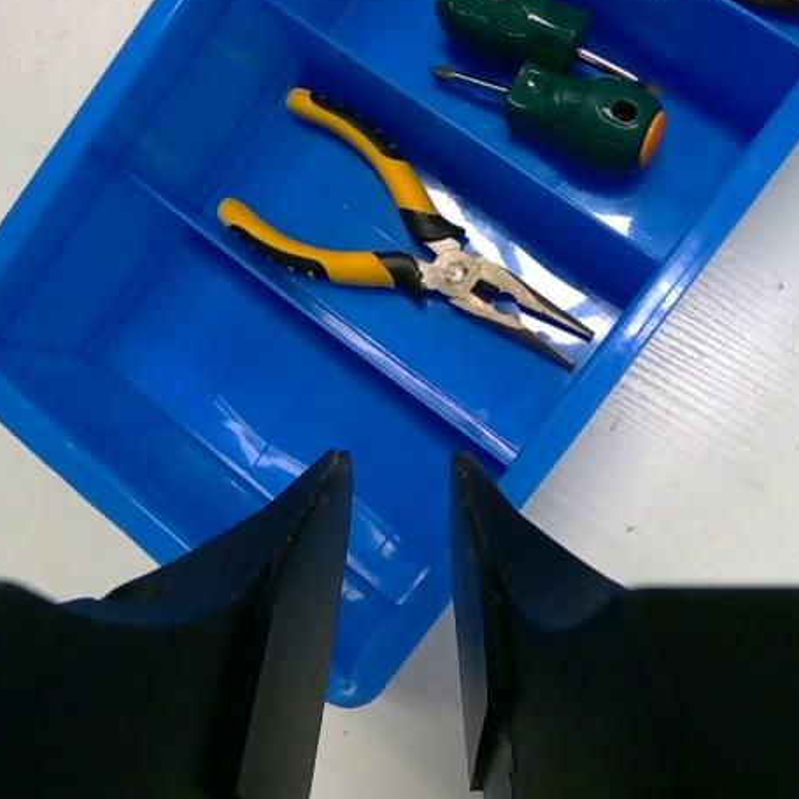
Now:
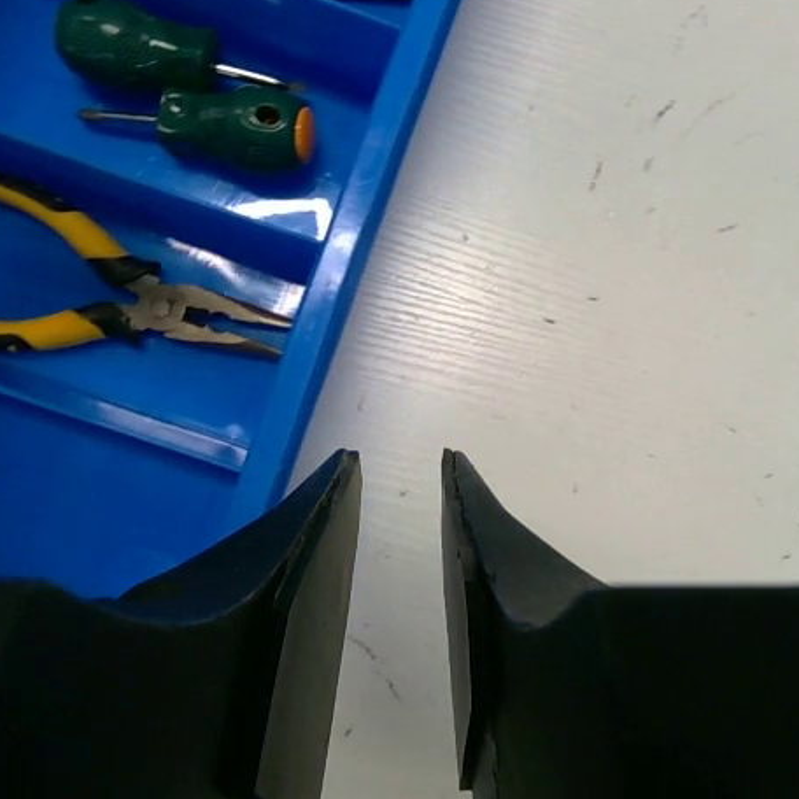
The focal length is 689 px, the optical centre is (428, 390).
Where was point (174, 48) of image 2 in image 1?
[549, 24]
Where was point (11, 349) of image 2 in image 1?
[309, 274]
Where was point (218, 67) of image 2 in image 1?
[581, 51]
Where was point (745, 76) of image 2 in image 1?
out of view
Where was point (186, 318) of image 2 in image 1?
[475, 290]
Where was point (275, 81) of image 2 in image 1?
[634, 78]
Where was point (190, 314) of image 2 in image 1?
[479, 287]
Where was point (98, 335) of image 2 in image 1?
[389, 283]
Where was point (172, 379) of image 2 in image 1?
[441, 343]
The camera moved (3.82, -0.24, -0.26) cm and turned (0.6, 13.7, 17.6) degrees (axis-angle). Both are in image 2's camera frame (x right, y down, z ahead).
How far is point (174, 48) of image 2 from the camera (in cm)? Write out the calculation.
In image 1: (549, 24)
Lens distortion: small
Without the rotation = (549, 24) rotated by (-0.6, -13.7, -17.6) degrees = (270, 37)
Parallax in x = 270 - 174 = 96 px
Pixels from centre = 270 - 428 = -158 px
Depth = (focal length * move right - pixels from centre * move ahead) / parallax = (689 * 3.82 - (-158) * (-0.26)) / 96 = (2631.98 - 41.08) / 96 = 2590.9 / 96 = 27.0 cm
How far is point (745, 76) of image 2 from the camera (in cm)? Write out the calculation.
In image 1: out of view, so can't triangulate
Depth: about 30.7 cm
